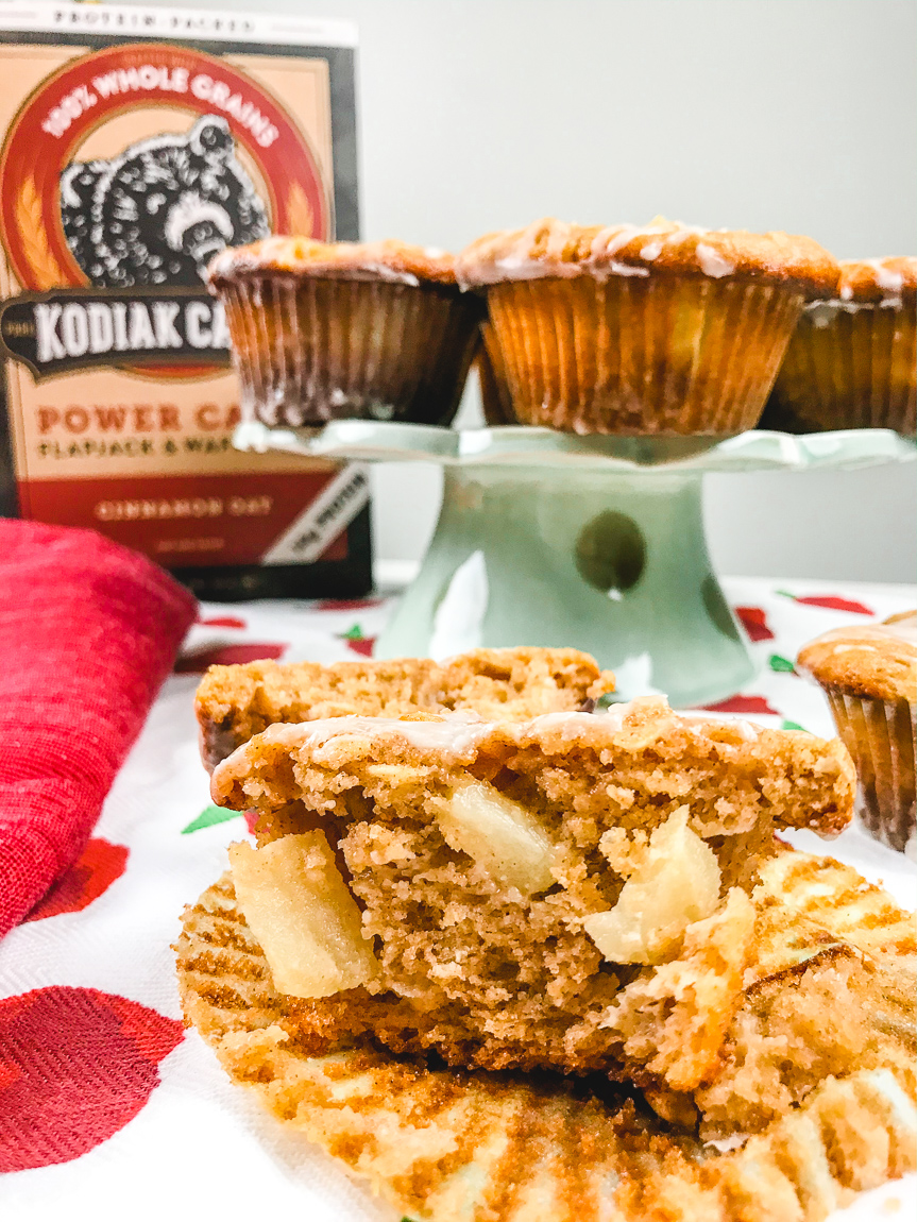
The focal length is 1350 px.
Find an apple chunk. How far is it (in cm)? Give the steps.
Position in the image: (302, 915)
Endpoints: (266, 845), (341, 988)
Span in pixels = sqrt((341 - 266)**2 + (988 - 845)**2) = 161 px
Physical span ~ 2.0 cm
Depth = focal length * physical span / span in pixels = 1350 * 2.0 / 161 = 16.8 cm
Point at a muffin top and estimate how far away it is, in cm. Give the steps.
Position in the image: (646, 257)
Endpoints: (462, 253), (836, 264)
Span in pixels = sqrt((836 - 462)**2 + (264 - 253)**2) = 374 px
Physical span ~ 7.1 cm
Depth = focal length * physical span / span in pixels = 1350 * 7.1 / 374 = 25.6 cm
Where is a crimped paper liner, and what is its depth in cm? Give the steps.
Position in the image: (640, 351)
Endpoints: (490, 351), (784, 349)
Span in pixels = sqrt((784 - 490)**2 + (351 - 349)**2) = 294 px
Physical span ~ 5.8 cm
Depth = focal length * physical span / span in pixels = 1350 * 5.8 / 294 = 26.6 cm
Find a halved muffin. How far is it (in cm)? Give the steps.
Position in the image: (520, 880)
Endpoints: (236, 889), (843, 826)
Span in pixels = sqrt((843 - 236)**2 + (889 - 826)**2) = 610 px
Physical span ~ 7.3 cm
Depth = focal length * physical span / span in pixels = 1350 * 7.3 / 610 = 16.2 cm
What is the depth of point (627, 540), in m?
0.31
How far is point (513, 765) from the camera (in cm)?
16.0
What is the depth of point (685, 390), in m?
0.27
